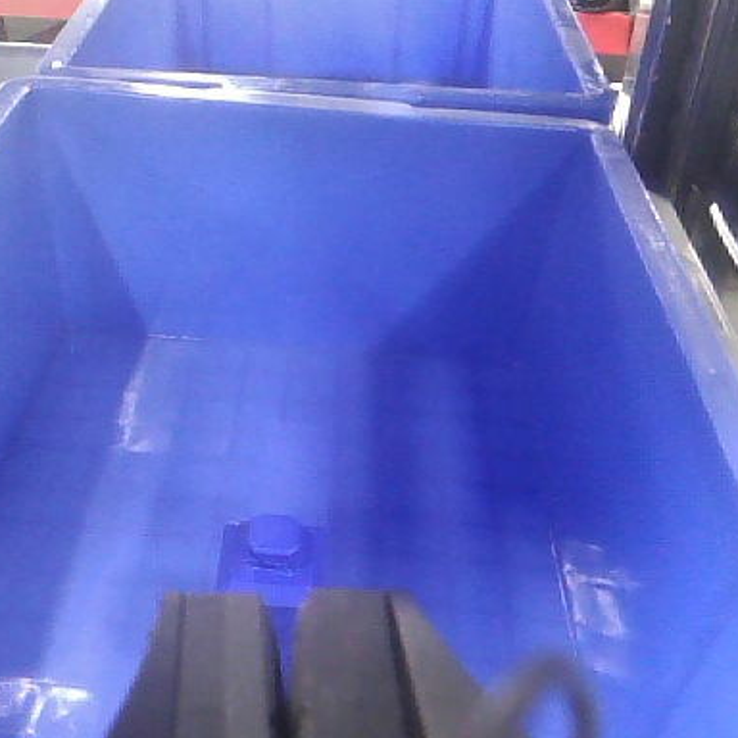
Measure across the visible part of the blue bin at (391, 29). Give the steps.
Physical size ≈ 36.1 cm
Edge pixels: (85, 3), (588, 47)
Apparent size = √((588 − 85)² + (47 − 3)²) = 505 px
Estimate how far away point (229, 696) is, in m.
0.090
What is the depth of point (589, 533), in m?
0.461
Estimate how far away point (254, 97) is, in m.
0.557
